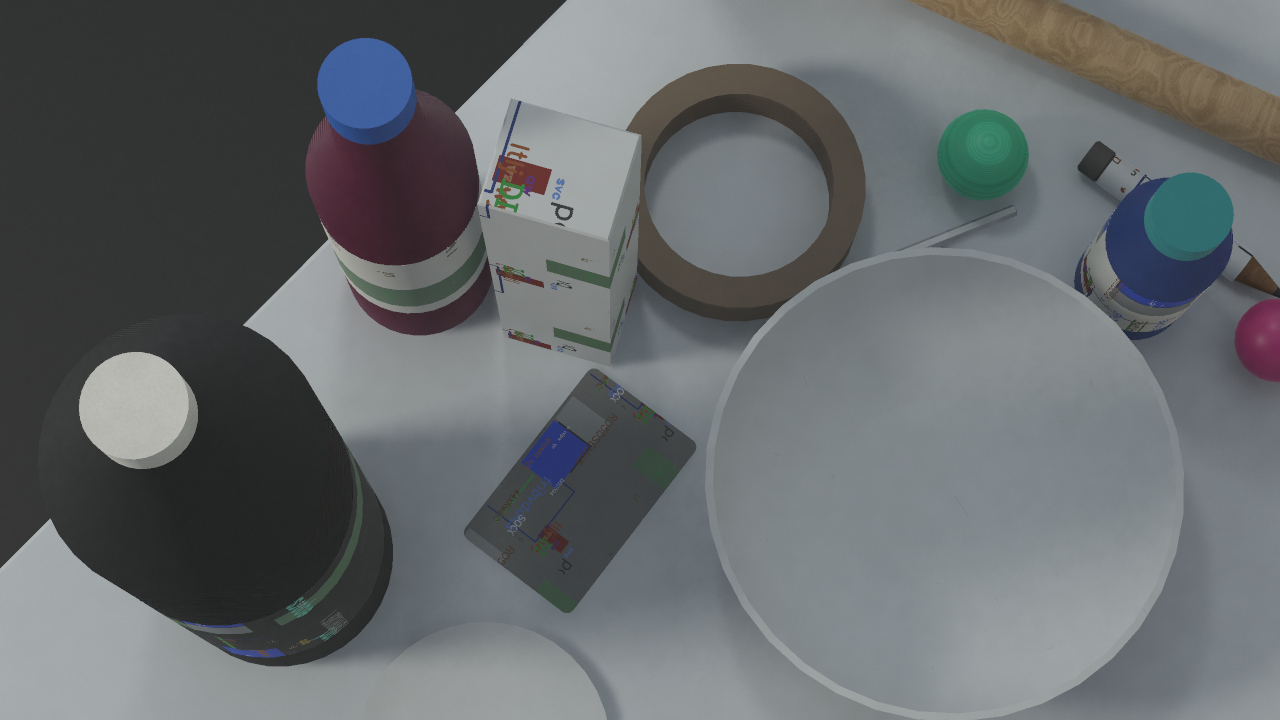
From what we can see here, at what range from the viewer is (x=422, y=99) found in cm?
85.7

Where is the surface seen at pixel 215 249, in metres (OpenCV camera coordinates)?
(-0.280, -0.073, 1.644)

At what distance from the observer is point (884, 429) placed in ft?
3.266

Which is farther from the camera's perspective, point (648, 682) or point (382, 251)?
point (648, 682)

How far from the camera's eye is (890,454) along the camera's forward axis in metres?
0.993

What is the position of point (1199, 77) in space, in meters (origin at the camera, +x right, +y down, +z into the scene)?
(0.226, -0.114, 1.005)

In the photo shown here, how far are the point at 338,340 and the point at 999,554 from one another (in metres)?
0.278

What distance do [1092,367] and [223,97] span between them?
84.6 cm

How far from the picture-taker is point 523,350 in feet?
3.296

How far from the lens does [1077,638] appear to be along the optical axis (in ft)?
3.127

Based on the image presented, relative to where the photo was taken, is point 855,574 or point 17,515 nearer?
point 855,574

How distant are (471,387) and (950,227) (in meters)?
0.206

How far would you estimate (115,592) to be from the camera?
0.983m

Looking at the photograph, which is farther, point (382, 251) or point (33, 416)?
point (33, 416)

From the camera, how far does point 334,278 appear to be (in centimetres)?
101.0

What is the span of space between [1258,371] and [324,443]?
1.343 ft

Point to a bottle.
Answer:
(1158,252)

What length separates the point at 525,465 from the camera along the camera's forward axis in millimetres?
994
